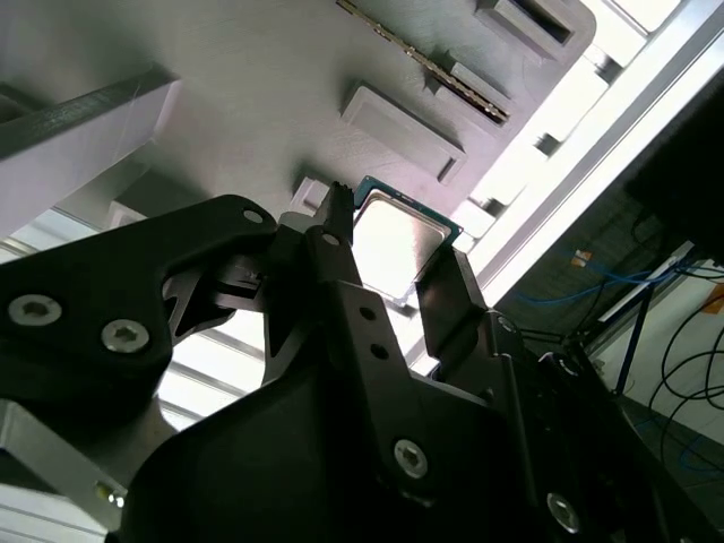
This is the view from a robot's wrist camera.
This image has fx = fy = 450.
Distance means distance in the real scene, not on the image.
The Euclidean distance from the spot at pixel [372, 354] to the spot at pixel [84, 76] measures 19.7 cm.
Seen from the camera, of the spot at pixel [84, 76] and the spot at pixel [671, 507] the further one is the spot at pixel [84, 76].
Of the spot at pixel [500, 69] and the spot at pixel [20, 312], the one in front from the camera's view is the spot at pixel [20, 312].
Along the camera's viewing axis, the spot at pixel [153, 456] is 6.1 cm out.
The spot at pixel [153, 456] and the spot at pixel [500, 69] sit about 19.7 cm from each other.
The image puts the spot at pixel [372, 354] at a depth of 8.2 cm.
The spot at pixel [26, 264] sits 7.2 cm from the camera.
